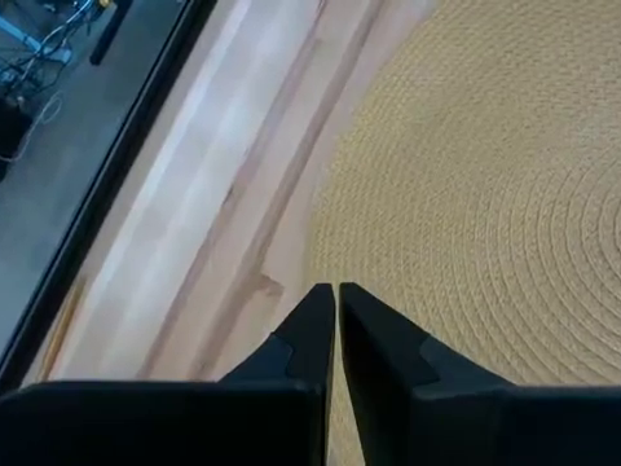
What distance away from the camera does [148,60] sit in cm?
201.7

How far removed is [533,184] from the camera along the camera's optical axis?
20.6cm

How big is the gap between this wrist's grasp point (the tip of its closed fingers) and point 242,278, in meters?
0.178

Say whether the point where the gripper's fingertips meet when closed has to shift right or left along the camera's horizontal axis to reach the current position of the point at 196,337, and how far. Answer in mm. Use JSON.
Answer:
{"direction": "left", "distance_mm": 84}

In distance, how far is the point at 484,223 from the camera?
211 millimetres

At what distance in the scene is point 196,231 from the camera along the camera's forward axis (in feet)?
1.043

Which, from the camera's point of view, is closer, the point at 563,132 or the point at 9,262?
the point at 563,132

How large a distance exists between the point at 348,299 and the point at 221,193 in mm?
235

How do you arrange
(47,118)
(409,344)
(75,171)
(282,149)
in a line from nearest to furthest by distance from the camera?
(409,344), (282,149), (75,171), (47,118)

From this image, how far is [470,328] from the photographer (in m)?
0.199

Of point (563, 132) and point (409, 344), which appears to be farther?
point (563, 132)

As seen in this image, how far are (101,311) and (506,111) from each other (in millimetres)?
333

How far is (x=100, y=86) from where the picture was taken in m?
2.236

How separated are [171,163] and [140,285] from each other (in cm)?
10.8

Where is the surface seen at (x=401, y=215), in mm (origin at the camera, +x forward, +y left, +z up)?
(235, -50, 10)

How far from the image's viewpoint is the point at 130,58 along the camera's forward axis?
6.992 ft

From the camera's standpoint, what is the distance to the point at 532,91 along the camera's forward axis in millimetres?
221

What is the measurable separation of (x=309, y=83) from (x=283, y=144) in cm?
5.0

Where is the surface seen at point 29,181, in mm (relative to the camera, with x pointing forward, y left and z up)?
(2317, 1615, 294)

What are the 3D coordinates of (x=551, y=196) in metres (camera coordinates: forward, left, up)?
(0.200, -0.113, 0.017)

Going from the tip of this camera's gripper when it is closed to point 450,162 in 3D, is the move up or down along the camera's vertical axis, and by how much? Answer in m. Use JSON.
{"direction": "up", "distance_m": 0.058}

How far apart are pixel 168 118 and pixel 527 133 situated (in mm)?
302

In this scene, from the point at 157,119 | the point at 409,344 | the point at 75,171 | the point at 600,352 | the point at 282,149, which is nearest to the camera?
the point at 409,344

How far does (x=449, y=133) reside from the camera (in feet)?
0.777

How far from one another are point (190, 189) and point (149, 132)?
102 millimetres

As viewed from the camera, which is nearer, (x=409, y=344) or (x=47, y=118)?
(x=409, y=344)

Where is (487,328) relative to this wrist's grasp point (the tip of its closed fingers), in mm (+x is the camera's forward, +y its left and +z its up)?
(86, -76, -24)
